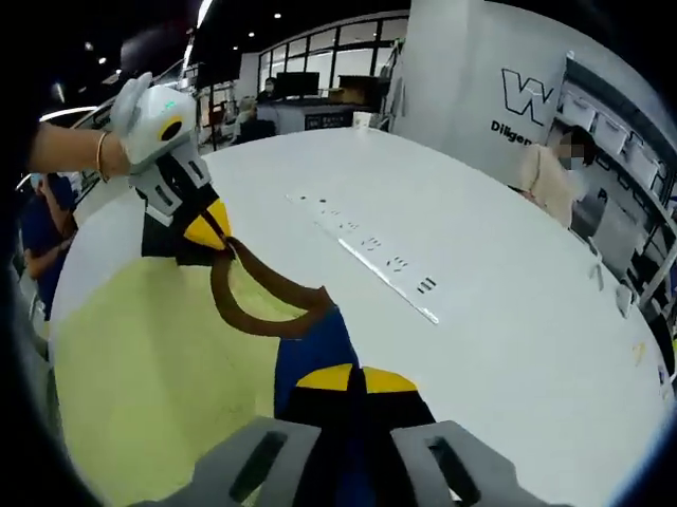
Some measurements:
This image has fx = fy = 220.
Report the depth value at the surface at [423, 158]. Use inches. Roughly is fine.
23 inches
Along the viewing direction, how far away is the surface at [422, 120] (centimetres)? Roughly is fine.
192 centimetres
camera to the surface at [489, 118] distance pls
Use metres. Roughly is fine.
1.55 metres
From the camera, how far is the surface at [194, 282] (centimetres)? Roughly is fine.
20 centimetres
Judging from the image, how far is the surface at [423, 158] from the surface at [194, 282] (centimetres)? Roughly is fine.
64 centimetres
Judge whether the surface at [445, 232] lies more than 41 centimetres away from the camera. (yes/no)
No
